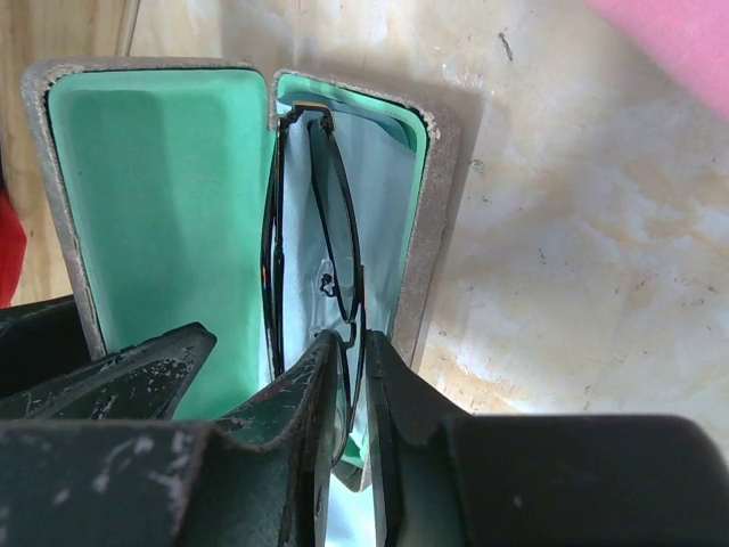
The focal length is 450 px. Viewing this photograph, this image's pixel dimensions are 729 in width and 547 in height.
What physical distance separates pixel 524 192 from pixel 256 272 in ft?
0.39

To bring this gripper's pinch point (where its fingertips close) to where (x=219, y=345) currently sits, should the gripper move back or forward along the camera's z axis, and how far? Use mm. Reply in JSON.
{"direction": "forward", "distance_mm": 48}

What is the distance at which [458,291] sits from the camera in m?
0.15

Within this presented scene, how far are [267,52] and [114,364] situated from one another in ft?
0.40

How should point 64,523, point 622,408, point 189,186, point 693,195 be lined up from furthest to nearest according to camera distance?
1. point 189,186
2. point 622,408
3. point 693,195
4. point 64,523

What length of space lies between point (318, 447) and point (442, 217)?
72 millimetres

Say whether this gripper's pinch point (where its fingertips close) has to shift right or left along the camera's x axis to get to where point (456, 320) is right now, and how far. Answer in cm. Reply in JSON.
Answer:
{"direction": "right", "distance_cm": 3.5}

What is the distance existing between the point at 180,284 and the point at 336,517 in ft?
0.49

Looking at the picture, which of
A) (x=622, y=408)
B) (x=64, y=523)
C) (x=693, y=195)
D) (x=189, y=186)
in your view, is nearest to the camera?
(x=64, y=523)

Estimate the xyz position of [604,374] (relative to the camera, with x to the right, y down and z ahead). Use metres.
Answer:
(0.067, 0.027, 0.125)

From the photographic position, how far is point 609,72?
0.326 feet

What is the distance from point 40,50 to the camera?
0.648ft

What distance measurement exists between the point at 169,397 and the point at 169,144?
0.09m

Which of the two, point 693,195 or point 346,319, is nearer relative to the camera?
point 693,195

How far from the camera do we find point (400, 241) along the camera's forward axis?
13.7 cm

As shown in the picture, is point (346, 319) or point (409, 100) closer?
point (409, 100)

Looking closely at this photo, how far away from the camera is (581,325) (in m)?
0.12

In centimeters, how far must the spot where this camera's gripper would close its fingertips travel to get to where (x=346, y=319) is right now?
0.7

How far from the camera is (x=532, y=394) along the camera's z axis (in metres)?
0.14

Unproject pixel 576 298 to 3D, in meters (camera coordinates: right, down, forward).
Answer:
(0.058, 0.006, 0.122)

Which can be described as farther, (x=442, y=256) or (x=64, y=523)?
(x=442, y=256)

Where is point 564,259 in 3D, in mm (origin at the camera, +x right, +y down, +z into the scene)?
(54, -5, 121)

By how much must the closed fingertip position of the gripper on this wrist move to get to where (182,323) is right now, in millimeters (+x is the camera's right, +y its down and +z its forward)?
(-67, -2, 23)

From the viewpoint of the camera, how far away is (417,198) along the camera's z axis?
117 millimetres

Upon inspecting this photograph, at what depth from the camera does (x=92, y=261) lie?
132 mm

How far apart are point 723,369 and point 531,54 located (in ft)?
0.29

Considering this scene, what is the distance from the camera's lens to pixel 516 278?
132mm
